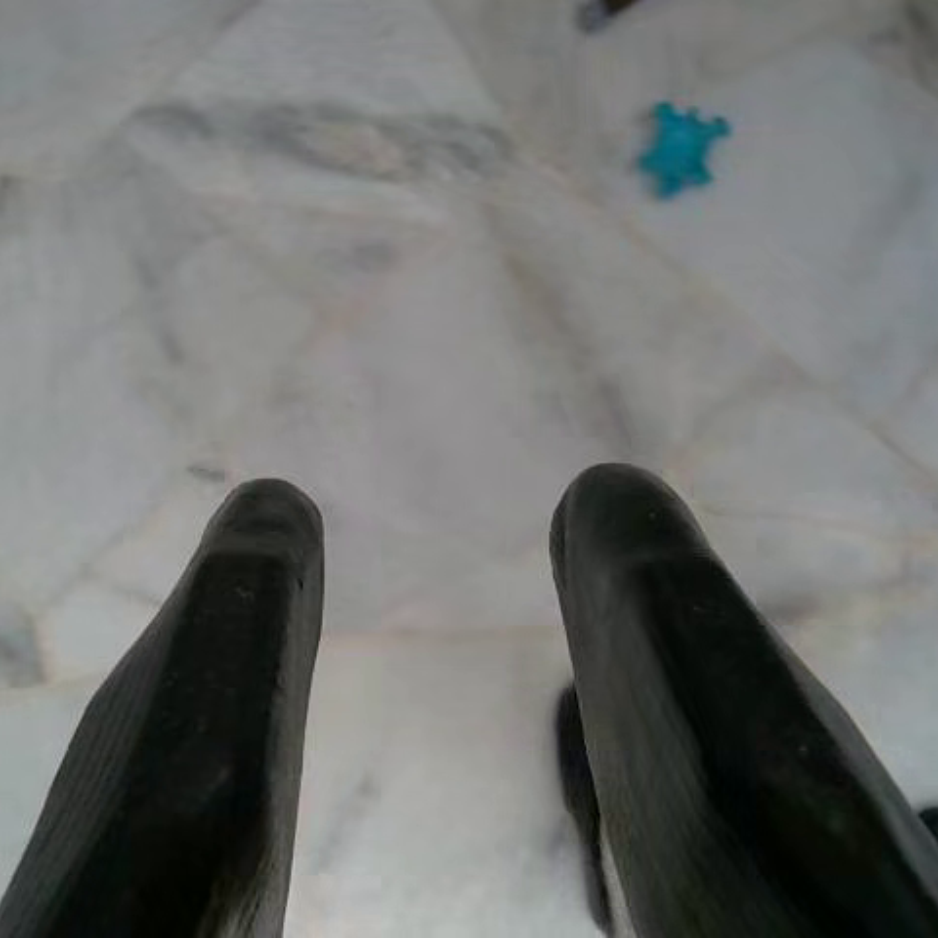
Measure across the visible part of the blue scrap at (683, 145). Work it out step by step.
Real span: about 9.3 cm
Endpoints: (669, 198), (694, 110)
Span in the image = sqrt((694 - 669)^2 + (198 - 110)^2) = 91 px
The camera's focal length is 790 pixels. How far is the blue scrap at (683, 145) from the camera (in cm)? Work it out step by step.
Depth = focal length * real span / span in the image = 790 * 9.3 / 91 = 80.7 cm
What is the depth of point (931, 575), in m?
0.647
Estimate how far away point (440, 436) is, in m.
0.701
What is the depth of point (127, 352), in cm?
76.0
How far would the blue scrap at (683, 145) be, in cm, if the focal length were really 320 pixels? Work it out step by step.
Depth = focal length * real span / span in the image = 320 * 9.3 / 91 = 32.7 cm
